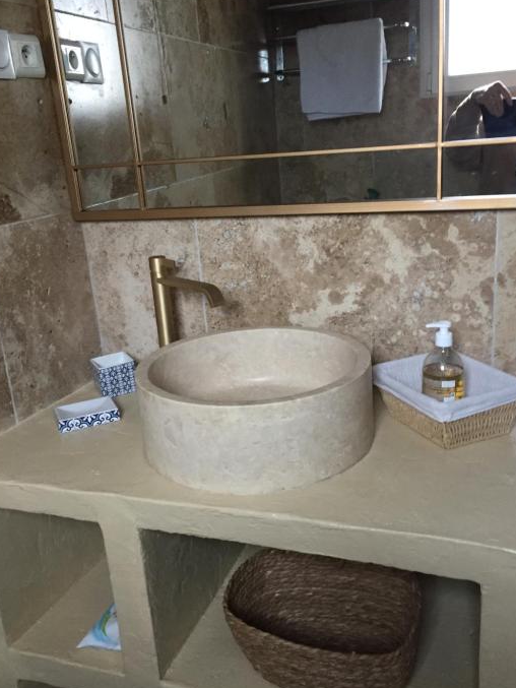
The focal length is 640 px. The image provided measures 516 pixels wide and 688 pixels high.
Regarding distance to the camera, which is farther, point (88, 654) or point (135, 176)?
point (135, 176)

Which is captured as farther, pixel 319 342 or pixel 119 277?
pixel 119 277

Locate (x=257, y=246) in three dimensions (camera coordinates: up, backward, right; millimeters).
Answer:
(196, -1280, -1)

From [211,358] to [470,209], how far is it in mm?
551

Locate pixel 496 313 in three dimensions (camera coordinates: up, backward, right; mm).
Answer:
(55, -1158, 434)

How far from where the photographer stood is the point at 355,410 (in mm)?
978

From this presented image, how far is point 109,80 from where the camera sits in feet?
4.36

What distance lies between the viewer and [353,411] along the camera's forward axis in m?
0.98

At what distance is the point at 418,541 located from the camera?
0.83 m

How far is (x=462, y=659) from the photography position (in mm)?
1064

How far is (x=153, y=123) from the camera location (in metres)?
1.34

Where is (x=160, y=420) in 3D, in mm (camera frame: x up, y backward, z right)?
(-116, -971, -147)

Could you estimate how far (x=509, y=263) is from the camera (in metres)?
1.12

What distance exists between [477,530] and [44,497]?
0.66 m

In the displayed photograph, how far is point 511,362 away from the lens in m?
1.17

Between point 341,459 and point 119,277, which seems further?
point 119,277

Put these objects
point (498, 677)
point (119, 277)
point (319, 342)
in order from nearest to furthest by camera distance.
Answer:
point (498, 677) → point (319, 342) → point (119, 277)

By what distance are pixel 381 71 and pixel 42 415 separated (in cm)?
93

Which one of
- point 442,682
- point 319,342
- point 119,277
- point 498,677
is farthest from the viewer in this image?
point 119,277

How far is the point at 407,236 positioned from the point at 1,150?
77 cm

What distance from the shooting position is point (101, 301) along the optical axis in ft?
4.78

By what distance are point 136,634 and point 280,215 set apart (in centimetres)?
79

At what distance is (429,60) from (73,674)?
123 centimetres
